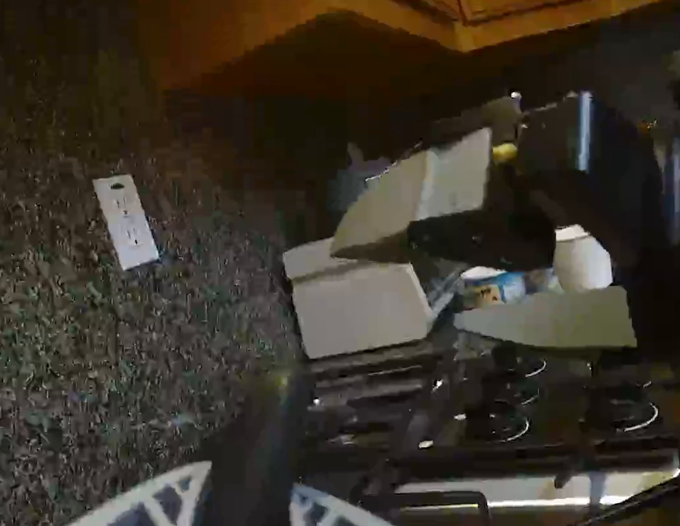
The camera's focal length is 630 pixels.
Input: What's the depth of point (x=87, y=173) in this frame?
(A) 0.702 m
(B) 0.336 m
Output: (A) 0.702 m
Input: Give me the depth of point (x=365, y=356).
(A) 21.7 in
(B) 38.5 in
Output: (B) 38.5 in
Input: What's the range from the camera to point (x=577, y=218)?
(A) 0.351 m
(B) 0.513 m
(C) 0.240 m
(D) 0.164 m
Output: (D) 0.164 m
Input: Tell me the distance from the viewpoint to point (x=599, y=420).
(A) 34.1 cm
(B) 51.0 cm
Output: (B) 51.0 cm
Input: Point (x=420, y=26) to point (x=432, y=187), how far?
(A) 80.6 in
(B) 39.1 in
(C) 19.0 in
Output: (B) 39.1 in
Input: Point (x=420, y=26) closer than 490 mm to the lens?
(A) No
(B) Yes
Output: (A) No
